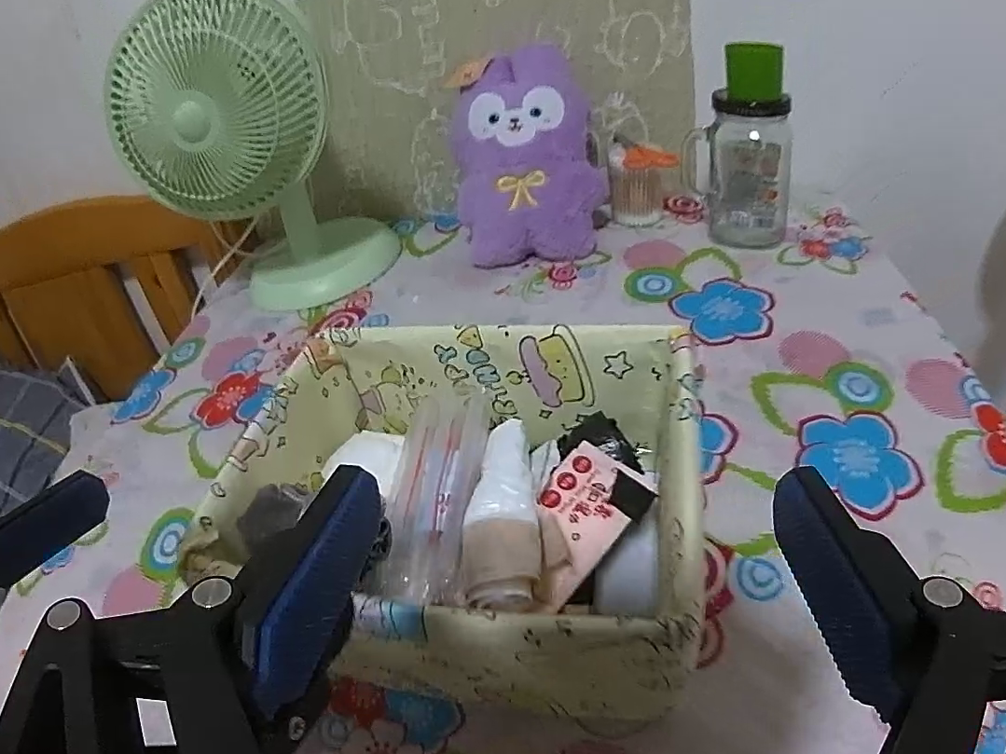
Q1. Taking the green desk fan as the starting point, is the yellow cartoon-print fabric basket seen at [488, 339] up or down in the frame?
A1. down

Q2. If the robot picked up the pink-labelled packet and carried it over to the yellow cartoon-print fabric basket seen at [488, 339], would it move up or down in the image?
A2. up

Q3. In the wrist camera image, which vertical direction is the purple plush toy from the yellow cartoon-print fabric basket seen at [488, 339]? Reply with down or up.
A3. up

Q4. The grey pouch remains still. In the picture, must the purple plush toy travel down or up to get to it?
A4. down

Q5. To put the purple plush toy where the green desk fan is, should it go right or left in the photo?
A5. left

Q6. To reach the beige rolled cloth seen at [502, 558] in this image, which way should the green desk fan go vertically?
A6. down

